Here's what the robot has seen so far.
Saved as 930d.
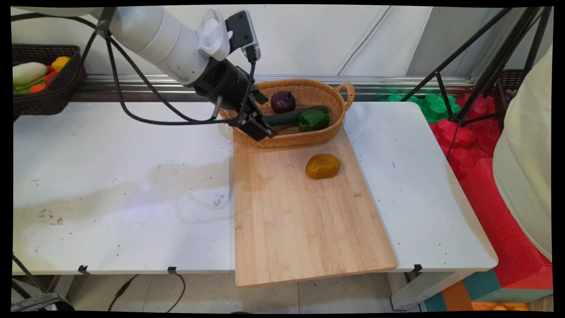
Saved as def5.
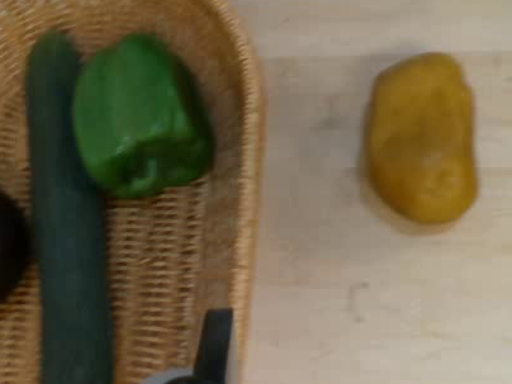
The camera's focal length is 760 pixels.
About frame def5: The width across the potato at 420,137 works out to 56 millimeters.
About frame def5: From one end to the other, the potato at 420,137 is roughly 91 millimeters.
